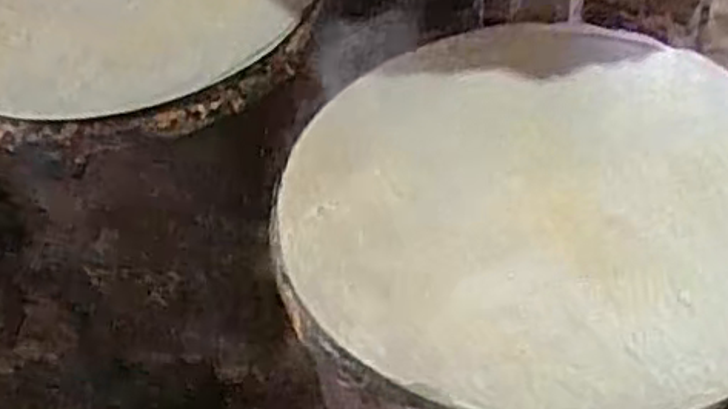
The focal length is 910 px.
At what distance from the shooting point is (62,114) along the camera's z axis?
2.576 ft

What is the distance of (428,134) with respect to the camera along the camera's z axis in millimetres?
708

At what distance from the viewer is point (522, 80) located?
2.425 feet

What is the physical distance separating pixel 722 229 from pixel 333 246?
0.881 feet

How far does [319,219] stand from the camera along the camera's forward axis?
658 millimetres

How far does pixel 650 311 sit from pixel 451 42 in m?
0.333

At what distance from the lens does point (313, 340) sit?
614 mm

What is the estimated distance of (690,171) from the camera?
26.20 inches

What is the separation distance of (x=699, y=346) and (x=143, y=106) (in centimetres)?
48.2

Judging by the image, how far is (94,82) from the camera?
0.822 meters

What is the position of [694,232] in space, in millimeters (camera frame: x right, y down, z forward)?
(225, 19, 625)

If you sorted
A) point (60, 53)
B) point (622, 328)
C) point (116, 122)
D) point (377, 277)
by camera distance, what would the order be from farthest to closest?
1. point (60, 53)
2. point (116, 122)
3. point (377, 277)
4. point (622, 328)

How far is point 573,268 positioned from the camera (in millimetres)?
601

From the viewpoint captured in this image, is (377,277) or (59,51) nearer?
(377,277)

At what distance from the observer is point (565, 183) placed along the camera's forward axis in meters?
0.645

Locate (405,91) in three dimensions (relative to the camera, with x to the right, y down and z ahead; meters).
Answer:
(0.034, -0.093, 0.749)

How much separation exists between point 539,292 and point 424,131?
0.582 feet

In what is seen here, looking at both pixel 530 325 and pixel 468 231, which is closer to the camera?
pixel 530 325

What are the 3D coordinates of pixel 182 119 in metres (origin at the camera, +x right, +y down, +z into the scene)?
(-0.159, -0.075, 0.796)

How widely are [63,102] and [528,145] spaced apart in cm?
41.5

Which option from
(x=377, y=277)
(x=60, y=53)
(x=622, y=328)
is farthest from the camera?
(x=60, y=53)

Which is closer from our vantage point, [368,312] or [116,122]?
[368,312]

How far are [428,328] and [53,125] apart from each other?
1.307ft
